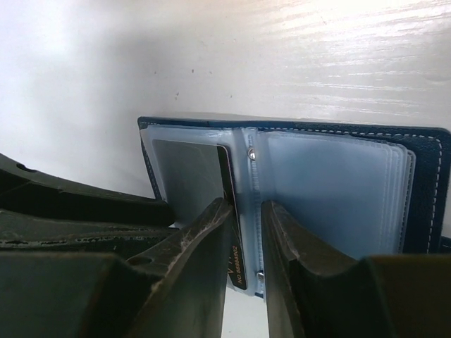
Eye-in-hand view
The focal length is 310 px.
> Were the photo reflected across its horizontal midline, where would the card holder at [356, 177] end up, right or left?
Right
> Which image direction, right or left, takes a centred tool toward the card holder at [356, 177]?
Right
